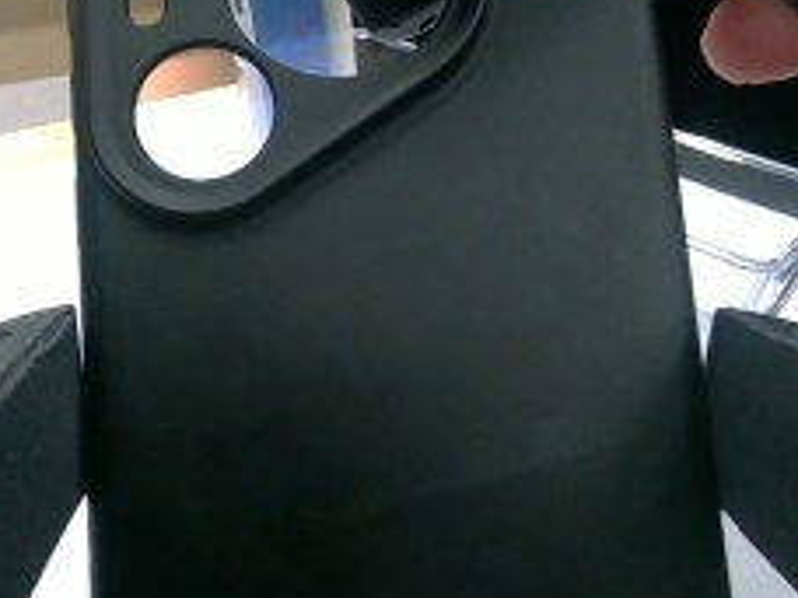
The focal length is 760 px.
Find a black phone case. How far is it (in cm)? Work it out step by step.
Pixel: (407, 543)
Edge pixels: (85, 349), (694, 329)
Size in pixels = √((694 − 85)² + (349 − 329)²) = 609 px
Actual size ≈ 6.9 cm
Depth = focal length × actual size / size in pixels = 760 × 6.9 / 609 = 8.6 cm
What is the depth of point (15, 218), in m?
0.37
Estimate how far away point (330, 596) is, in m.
0.08
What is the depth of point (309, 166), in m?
0.09
